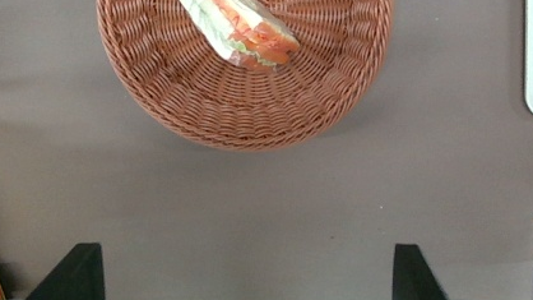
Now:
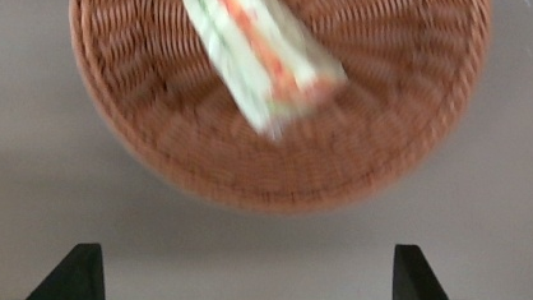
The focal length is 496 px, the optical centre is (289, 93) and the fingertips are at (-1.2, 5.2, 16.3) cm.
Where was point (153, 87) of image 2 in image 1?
[157, 61]
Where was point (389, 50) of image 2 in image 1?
[328, 23]
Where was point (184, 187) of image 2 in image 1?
[181, 132]
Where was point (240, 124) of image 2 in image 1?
[223, 87]
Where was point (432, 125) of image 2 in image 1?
[362, 72]
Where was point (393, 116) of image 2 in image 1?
[336, 73]
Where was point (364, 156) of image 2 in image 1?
[316, 104]
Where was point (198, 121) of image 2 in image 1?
[191, 86]
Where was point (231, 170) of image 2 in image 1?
[218, 120]
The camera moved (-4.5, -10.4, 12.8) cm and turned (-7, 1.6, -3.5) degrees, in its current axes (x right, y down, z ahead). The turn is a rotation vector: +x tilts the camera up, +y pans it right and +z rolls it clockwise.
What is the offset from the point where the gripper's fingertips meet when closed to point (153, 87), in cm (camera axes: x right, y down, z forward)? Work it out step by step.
Same point in image 1: (157, 61)
Lens distortion: small
Corrected for the turn = (157, 61) rotated by (7, -1.6, 3.5) degrees = (144, -10)
Disparity in y = -10 - 87 = -97 px
Pixels from centre = -10 - 93 = -103 px
Depth = (focal length · move down - pixels from centre · move ahead) / disparity = (496 · (-10.4) - (-103) · 12.8) / (-97) = (-5158.4 - (-1318.4)) / (-97) = -3840 / (-97) = 39.6 cm
Right of the camera = (x - centre x) · depth / focal length = (153 - 289) · 39.6 / 496 = -10.9 cm
Down from the camera = (y - centre y) · depth / focal length = (87 - 93) · 39.6 / 496 = -0.5 cm
Offset = (right, down, depth) - fingertips = (-10.9, -0.5, 39.6) - (-1.2, 5.2, 16.3) = (-9.7, -5.7, 23.3) cm
If I closed now, would that point be between the fingertips? no
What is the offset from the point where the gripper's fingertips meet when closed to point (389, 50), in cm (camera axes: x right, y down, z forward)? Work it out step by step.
Same point in image 1: (328, 23)
Lens distortion: small
Corrected for the turn = (328, 23) rotated by (7, -1.6, 3.5) degrees = (321, -38)
Disparity in y = -38 - 50 = -88 px
Pixels from centre = -38 - 93 = -131 px
Depth = (focal length · move down - pixels from centre · move ahead) / disparity = (496 · (-10.4) - (-131) · 12.8) / (-88) = (-5158.4 - (-1676.8)) / (-88) = -3481.6 / (-88) = 39.6 cm
Right of the camera = (x - centre x) · depth / focal length = (389 - 289) · 39.6 / 496 = 8.0 cm
Down from the camera = (y - centre y) · depth / focal length = (50 - 93) · 39.6 / 496 = -3.4 cm
Offset = (right, down, depth) - fingertips = (8.0, -3.4, 39.6) - (-1.2, 5.2, 16.3) = (9.2, -8.6, 23.3) cm
If I closed now, would that point be between the fingertips? no
